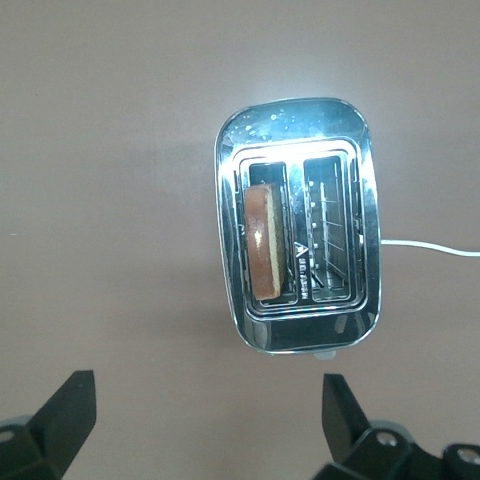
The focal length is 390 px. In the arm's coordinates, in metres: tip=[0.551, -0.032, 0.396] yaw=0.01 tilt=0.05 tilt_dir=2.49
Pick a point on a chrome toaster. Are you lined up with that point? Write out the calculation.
Chrome toaster: pixel (295, 120)
Where the gripper would land: (234, 283)
Gap right in the image ≈ 0.060 m
Gap up in the image ≈ 0.155 m
Image right, in the arm's axes = (cos(yaw), sin(yaw)) = (cos(0.01), sin(0.01)) = (1.000, 0.010)
Image up, in the arm's axes = (-sin(yaw), cos(yaw)) = (-0.010, 1.000)
Move = gap right · image right + gap up · image up = 0.060 · (1.000, 0.010) + 0.155 · (-0.010, 1.000) = (0.058, 0.156) m
New position = tip + move = (0.551, -0.032) + (0.058, 0.156) = (0.609, 0.124) m
Length of the move = √(0.058² + 0.156²) = 0.166 m
Lined up (within 0.02 m)? 0.166 ≥ 0.02, so no
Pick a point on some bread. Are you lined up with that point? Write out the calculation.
Bread: pixel (263, 240)
Where the gripper would land: (234, 283)
Gap right in the image ≈ 0.027 m
Gap up in the image ≈ 0.047 m
Image right, in the arm's axes = (cos(yaw), sin(yaw)) = (cos(0.01), sin(0.01)) = (1.000, 0.010)
Image up, in the arm's axes = (-sin(yaw), cos(yaw)) = (-0.010, 1.000)
Move = gap right · image right + gap up · image up = 0.027 · (1.000, 0.010) + 0.047 · (-0.010, 1.000) = (0.027, 0.047) m
New position = tip + move = (0.551, -0.032) + (0.027, 0.047) = (0.578, 0.015) m
Length of the move = √(0.027² + 0.047²) = 0.054 m
Lined up (within 0.02 m)? 0.054 ≥ 0.02, so no
